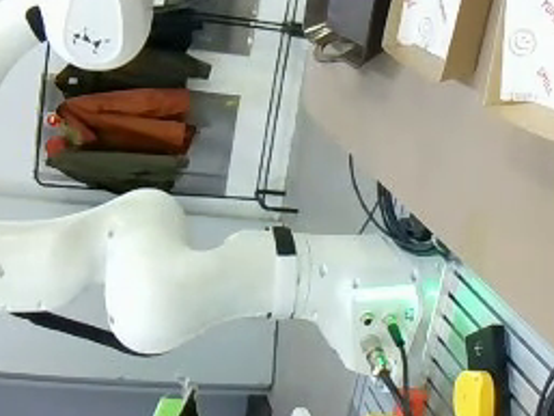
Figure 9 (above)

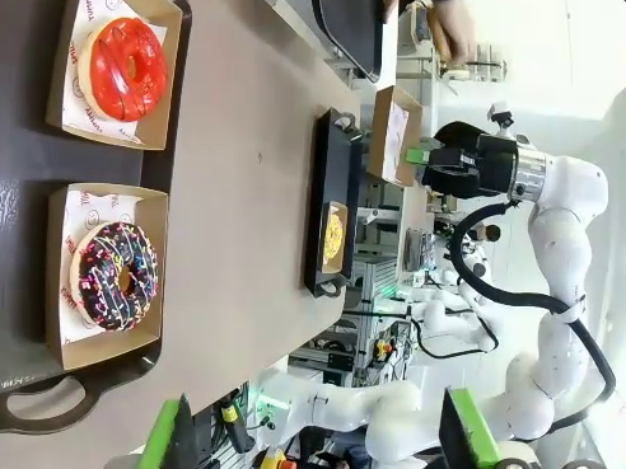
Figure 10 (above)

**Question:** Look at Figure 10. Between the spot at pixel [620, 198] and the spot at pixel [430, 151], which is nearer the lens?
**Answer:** I'd say the spot at pixel [430, 151].

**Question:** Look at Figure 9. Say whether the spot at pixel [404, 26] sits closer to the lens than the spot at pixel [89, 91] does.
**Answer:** yes

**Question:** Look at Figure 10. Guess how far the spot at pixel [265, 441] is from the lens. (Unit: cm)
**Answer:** I'd estimate 109.4cm.

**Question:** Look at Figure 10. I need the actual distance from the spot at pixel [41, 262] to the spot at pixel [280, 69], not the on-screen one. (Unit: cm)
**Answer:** I get 51.1cm.

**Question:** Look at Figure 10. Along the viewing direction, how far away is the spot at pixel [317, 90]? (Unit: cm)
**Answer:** That's 87.9cm.

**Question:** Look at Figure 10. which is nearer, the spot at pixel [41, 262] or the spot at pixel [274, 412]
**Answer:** The spot at pixel [41, 262] is nearer the lens.

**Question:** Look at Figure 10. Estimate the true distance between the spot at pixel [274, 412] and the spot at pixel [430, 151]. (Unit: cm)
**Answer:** The distance is about 72.8cm.

